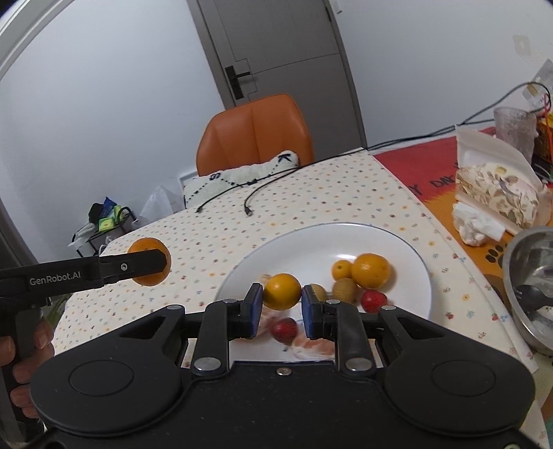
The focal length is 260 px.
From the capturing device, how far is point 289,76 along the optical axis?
1.479 metres

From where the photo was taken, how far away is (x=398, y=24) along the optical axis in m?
0.752

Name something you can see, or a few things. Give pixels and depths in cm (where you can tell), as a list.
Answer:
- steel bowl [531,286]
- small orange fruit [281,291]: 13.1 cm

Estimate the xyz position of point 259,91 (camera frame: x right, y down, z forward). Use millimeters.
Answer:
(-166, -890, 1511)

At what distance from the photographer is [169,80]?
1.385m

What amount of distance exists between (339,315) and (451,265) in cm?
21.5

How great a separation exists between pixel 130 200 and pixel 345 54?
75.17 inches

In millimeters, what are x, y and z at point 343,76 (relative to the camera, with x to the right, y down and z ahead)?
(401, -1033, 1506)

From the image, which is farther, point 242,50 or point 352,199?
point 242,50

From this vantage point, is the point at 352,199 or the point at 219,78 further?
the point at 219,78

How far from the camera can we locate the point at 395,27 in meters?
0.785

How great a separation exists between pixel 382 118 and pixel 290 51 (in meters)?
0.733

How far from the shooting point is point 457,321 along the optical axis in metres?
0.183

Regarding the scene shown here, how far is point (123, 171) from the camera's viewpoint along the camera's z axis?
1647mm

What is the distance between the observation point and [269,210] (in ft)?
1.503

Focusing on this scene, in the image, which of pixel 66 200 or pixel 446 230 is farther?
pixel 66 200

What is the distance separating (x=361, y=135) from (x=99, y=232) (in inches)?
83.23

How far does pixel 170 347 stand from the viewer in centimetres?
6.7
